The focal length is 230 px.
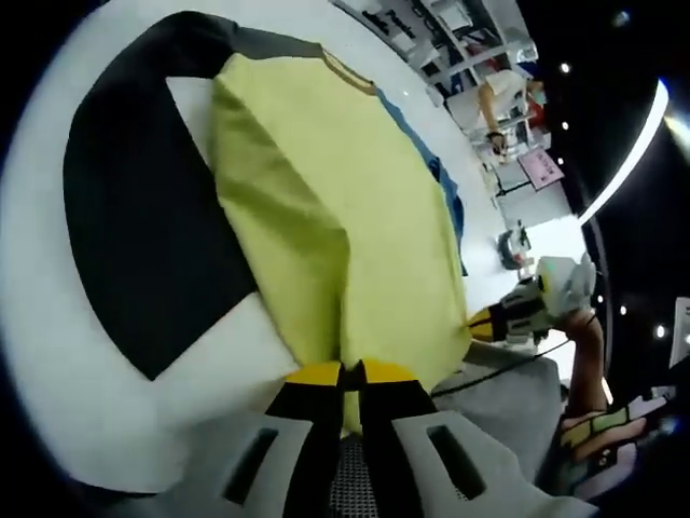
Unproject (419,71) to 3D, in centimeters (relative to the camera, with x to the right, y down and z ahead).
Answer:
(70.0, -186.3, 163.6)

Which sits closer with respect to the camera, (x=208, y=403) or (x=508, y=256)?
(x=208, y=403)

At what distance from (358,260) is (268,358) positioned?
0.298 feet

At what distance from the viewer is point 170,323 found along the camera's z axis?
0.234 ft

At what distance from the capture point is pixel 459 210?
1.303ft

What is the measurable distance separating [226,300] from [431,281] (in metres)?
0.207

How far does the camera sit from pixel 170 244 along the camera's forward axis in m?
0.079

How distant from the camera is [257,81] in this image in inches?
5.08

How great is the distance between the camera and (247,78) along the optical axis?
0.120 m

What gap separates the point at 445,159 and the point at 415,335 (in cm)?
47.6

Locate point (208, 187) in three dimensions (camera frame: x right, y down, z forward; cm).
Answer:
(-7.3, -3.7, 9.7)

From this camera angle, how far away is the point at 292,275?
0.120m

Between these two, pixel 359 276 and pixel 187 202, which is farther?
pixel 359 276

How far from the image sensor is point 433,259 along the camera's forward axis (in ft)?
0.849

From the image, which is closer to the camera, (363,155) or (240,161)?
(240,161)

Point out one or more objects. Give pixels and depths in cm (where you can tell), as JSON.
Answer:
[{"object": "person", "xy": [498, 92], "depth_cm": 94.7}, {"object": "yellow garment", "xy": [323, 182], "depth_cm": 15.9}, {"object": "white table", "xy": [66, 356]}]

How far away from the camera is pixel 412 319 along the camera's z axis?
192 mm

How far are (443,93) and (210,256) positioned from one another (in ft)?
11.343
